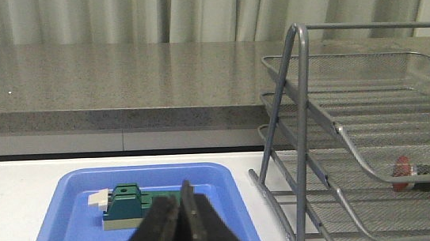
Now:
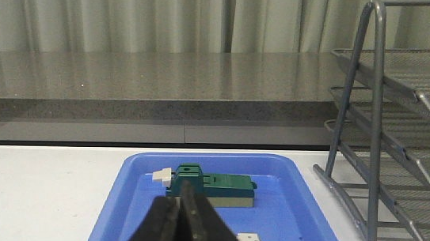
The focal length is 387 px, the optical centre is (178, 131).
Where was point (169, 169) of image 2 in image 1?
[106, 190]
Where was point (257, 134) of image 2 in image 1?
[196, 138]
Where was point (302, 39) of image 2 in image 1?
[239, 27]
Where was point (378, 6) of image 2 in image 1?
[300, 30]
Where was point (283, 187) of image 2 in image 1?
[220, 198]
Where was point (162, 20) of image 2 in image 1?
[96, 9]
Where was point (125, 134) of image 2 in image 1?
[60, 145]
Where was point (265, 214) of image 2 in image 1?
hidden
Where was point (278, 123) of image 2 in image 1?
[215, 127]
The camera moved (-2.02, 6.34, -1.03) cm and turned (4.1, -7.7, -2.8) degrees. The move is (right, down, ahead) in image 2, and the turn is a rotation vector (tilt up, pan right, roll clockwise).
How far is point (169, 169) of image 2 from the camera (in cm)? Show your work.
Same point in image 1: (106, 190)
Lens distortion: small
Without the rotation = (106, 190) rotated by (-4.1, 7.7, 2.8) degrees = (155, 215)
Parallax in y = 215 - 169 = 46 px
Pixels from centre = 215 - 131 = 84 px
Depth = (focal length * move down - pixels from centre * move ahead) / parallax = (387 * 6.34 - 84 * (-1.03)) / 46 = (2453.58 - (-86.52)) / 46 = 2540.1 / 46 = 55.2 cm
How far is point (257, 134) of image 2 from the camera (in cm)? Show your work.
Same point in image 1: (196, 138)
Lens distortion: small
Without the rotation = (196, 138) rotated by (-4.1, 7.7, 2.8) degrees = (248, 168)
Parallax in y = 168 - 134 = 34 px
Pixels from centre = 168 - 131 = 37 px
Depth = (focal length * move down - pixels from centre * move ahead) / parallax = (387 * 6.34 - 37 * (-1.03)) / 34 = (2453.58 - (-38.11)) / 34 = 2491.69 / 34 = 73.3 cm
